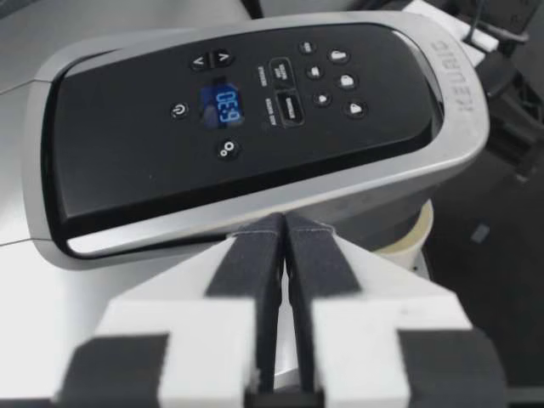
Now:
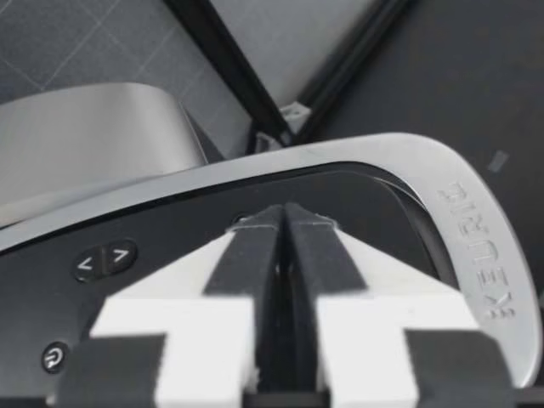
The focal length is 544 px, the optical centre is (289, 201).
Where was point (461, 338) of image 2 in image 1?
on the gripper
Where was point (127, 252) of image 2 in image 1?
[227, 55]
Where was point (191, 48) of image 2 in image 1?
hidden
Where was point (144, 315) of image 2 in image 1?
on the gripper
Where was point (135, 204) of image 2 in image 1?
[233, 32]
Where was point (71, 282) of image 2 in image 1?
[184, 74]
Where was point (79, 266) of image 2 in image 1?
[194, 62]
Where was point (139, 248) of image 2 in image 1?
[236, 55]
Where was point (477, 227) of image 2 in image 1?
[453, 65]
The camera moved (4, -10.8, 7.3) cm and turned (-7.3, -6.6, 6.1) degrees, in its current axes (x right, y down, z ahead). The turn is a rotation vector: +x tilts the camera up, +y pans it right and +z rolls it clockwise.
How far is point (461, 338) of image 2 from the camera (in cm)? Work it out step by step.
Same point in image 1: it moves with the camera, so can't triangulate
Estimated depth ≈ 6.1 cm
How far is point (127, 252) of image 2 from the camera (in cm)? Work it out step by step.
Same point in image 1: (227, 55)
Lens distortion: small
With the camera's turn undone = (227, 55) rotated by (7.3, 6.6, -6.1) degrees = (269, -16)
Disparity in y = -16 − 252 = -268 px
Pixels from centre = -16 − 201 = -217 px
Depth = (focal length × move down − pixels from centre × move ahead) ÷ disparity = (544 × (-10.8) − (-217) × 7.3) ÷ (-268) = (-5875.2 − (-1584.1)) ÷ (-268) = -4291.1 ÷ (-268) = 16.0 cm
